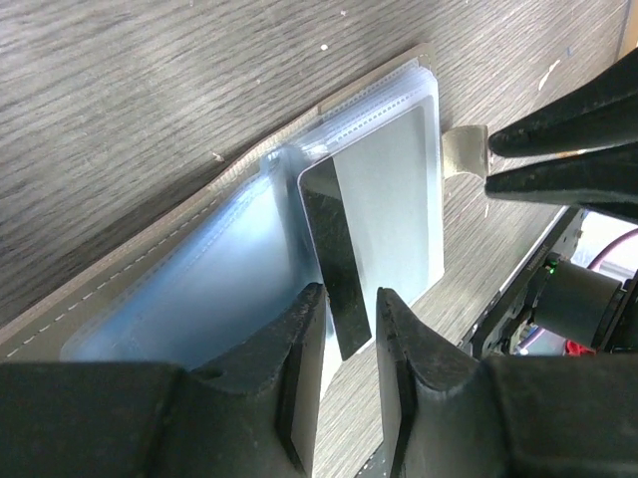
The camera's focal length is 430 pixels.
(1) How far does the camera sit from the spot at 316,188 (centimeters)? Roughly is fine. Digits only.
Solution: 13
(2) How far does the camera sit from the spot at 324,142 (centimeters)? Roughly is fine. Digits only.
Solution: 13
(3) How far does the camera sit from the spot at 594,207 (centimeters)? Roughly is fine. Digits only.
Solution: 13
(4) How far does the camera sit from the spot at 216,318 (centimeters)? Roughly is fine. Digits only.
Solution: 12
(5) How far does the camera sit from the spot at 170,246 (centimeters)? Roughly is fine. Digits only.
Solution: 11
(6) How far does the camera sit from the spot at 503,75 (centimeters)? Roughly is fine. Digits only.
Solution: 21
